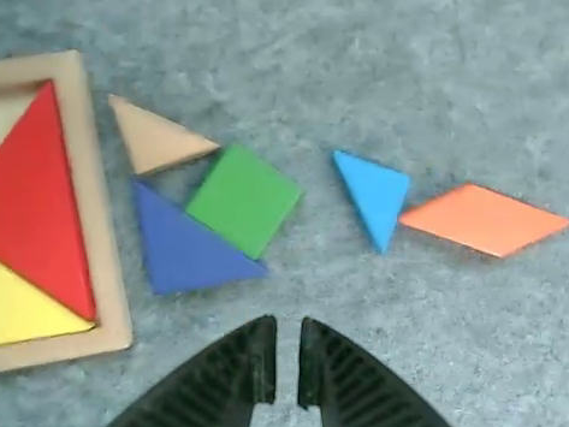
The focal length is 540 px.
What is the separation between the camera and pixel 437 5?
0.229 meters

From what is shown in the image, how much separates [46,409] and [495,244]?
20.0 cm

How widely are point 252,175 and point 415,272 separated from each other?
8.2cm

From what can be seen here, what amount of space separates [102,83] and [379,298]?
0.480ft

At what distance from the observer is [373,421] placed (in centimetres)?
9.2

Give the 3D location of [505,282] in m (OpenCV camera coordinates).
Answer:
(0.097, 0.030, 0.232)

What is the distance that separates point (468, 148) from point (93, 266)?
0.163m

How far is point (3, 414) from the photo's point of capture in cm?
23.2

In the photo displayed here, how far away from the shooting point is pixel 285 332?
23.3 centimetres

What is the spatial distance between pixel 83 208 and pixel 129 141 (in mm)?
32

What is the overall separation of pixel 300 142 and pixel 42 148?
10.2 centimetres

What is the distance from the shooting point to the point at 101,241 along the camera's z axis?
222mm

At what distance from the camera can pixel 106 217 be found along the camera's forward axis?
22.3 cm

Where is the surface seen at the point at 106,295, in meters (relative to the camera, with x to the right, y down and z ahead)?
(-0.072, 0.033, 0.223)

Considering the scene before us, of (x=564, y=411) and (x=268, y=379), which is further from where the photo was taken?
(x=564, y=411)

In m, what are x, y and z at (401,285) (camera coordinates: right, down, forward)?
(0.051, 0.031, 0.232)

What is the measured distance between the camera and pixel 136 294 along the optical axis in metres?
0.231

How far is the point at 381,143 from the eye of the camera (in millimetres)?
230

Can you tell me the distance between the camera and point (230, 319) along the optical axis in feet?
0.761

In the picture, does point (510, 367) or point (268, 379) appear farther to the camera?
point (510, 367)

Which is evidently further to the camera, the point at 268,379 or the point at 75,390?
the point at 75,390
